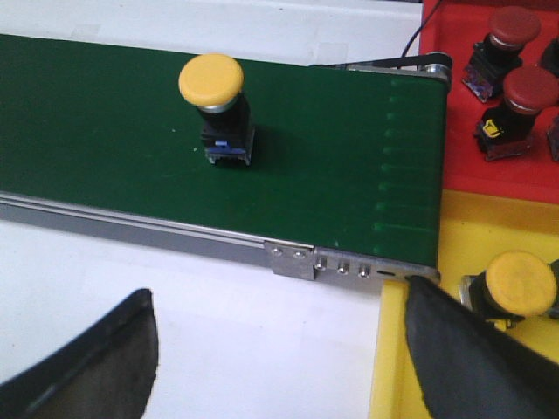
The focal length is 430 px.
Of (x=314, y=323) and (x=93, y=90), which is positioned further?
(x=93, y=90)

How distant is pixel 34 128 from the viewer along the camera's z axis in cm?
34.1

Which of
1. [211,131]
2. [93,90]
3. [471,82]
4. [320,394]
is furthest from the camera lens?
[471,82]

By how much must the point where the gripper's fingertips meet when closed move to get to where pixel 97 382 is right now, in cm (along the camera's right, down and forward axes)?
(-3.6, 0.2, -3.7)

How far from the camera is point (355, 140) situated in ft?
1.022

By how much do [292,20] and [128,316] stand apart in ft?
1.427

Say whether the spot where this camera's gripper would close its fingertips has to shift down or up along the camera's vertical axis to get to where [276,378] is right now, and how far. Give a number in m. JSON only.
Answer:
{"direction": "down", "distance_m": 0.098}

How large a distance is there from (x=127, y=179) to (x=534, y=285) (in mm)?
272

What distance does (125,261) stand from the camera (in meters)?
0.363

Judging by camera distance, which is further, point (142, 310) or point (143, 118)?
point (143, 118)

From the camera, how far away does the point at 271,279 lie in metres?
0.346

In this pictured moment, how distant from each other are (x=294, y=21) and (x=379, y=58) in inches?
4.05

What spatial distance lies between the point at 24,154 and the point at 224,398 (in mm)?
236

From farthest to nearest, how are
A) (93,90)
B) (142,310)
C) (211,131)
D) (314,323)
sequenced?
(93,90), (314,323), (211,131), (142,310)

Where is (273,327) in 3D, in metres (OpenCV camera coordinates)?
(-0.002, 0.098, 0.329)

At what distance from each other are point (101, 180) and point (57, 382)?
26.4cm

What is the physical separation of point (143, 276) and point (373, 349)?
0.625ft

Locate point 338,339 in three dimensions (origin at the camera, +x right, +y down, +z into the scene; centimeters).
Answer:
(4.6, 10.4, 32.2)

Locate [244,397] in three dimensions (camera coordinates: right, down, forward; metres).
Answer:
(-0.023, 0.141, 0.309)

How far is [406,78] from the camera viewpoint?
0.330 metres

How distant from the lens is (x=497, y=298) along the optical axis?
0.822 ft

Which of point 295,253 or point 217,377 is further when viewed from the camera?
point 217,377

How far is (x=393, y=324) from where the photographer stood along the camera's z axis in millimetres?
292

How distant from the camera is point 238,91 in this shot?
252mm

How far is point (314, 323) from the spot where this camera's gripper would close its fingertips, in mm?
222

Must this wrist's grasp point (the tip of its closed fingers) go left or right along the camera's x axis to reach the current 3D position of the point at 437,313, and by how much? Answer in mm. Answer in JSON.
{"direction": "right", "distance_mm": 32}

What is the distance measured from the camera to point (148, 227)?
31.1 centimetres
